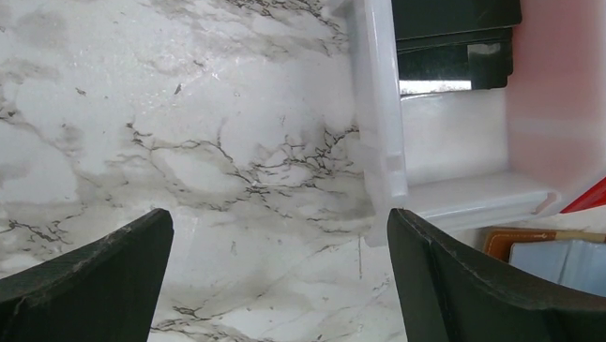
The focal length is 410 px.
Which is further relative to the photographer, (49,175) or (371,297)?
(371,297)

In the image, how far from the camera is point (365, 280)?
27.4 cm

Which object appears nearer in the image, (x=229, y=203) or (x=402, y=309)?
(x=402, y=309)

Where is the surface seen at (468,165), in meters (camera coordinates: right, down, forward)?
(0.109, -0.004, 0.268)

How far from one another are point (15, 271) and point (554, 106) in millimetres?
330

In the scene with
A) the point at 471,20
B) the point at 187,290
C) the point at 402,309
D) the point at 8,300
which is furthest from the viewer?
the point at 187,290

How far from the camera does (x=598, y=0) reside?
0.605ft

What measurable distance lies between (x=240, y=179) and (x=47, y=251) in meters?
0.126

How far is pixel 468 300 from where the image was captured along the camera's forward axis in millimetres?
83

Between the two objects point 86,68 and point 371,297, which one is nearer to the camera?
point 86,68

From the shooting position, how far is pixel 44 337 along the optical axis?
7.3 centimetres

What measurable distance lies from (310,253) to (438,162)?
4.03 inches

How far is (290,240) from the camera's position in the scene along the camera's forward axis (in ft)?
0.865

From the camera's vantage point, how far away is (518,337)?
0.064 metres

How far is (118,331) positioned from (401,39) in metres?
0.199

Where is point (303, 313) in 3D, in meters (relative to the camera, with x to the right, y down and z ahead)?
(0.000, 0.096, 0.273)

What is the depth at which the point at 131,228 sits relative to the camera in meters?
0.119

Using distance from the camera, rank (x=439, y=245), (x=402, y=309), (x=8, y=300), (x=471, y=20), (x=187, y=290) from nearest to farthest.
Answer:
(x=8, y=300)
(x=439, y=245)
(x=402, y=309)
(x=471, y=20)
(x=187, y=290)

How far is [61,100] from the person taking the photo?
9.21 inches

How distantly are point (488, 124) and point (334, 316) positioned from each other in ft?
0.537

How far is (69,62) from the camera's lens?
23.1cm

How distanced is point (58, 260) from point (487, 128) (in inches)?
9.90

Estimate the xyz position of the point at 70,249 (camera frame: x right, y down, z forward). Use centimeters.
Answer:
(-14.3, 4.8, 24.8)
